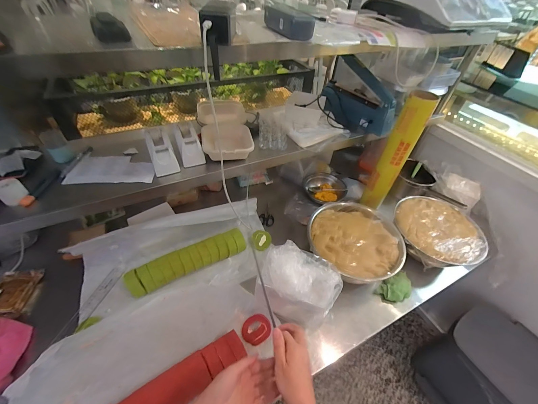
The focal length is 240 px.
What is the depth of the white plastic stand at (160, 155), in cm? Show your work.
Edge pixels: (154, 128), (168, 175)
Actual span across the view ≈ 13.1 cm
Apparent span = √((168 − 154)² + (175 − 128)²) = 49 px
Depth = focal length × actual span / apparent span = 240 × 13.1 / 49 = 64.2 cm
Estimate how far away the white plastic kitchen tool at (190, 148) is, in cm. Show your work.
Edge pixels: (183, 123), (196, 166)
Actual span across the view ≈ 12.6 cm
Apparent span = √((196 − 183)² + (166 − 123)²) = 45 px
Depth = focal length × actual span / apparent span = 240 × 12.6 / 45 = 67.2 cm
